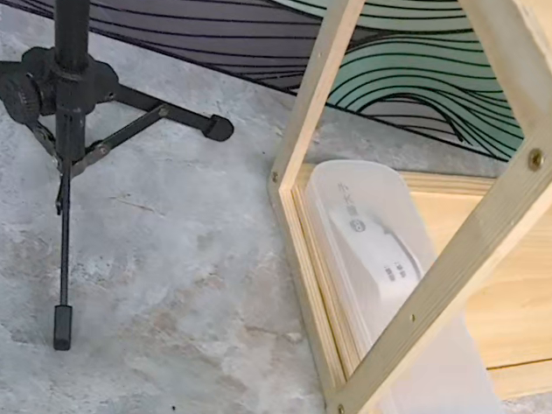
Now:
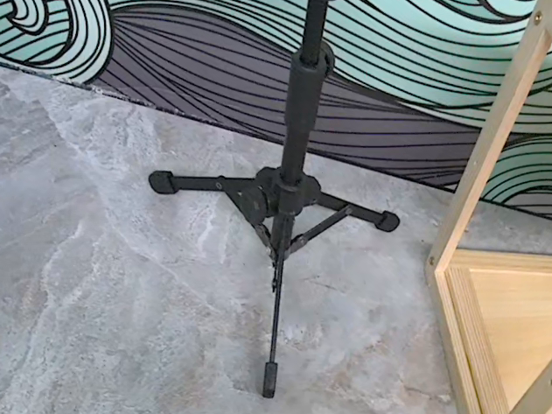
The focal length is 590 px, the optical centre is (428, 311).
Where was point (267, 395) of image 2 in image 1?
[60, 346]
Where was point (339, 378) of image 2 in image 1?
[161, 320]
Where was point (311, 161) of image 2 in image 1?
[114, 48]
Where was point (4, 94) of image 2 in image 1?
out of view
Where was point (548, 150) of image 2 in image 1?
[405, 51]
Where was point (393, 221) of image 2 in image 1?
[225, 128]
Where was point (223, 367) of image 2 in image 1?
out of view
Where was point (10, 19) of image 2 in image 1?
out of view
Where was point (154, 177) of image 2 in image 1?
out of view
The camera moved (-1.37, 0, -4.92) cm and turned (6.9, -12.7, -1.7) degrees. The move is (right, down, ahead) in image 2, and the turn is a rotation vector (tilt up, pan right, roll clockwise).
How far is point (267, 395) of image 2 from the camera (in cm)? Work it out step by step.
In image 1: (60, 346)
Lens distortion: small, but non-square pixels can throw off triangulation
Estimated depth ≈ 37.4 cm
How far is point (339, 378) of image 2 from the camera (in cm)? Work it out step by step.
In image 1: (161, 320)
Lens distortion: small
With the camera's turn undone = (161, 320) rotated by (-6.9, 12.7, 1.7) degrees = (304, 383)
Shift in x = 304 - 339 = -35 px
Pixels from centre = 304 - 428 = -124 px
Depth = (focal length * move right - pixels from centre * move ahead) / shift = (590 * (-1.37) - (-124) * (-4.92)) / (-35) = (-808.3 - 610.08) / (-35) = -1418.38 / (-35) = 40.5 cm
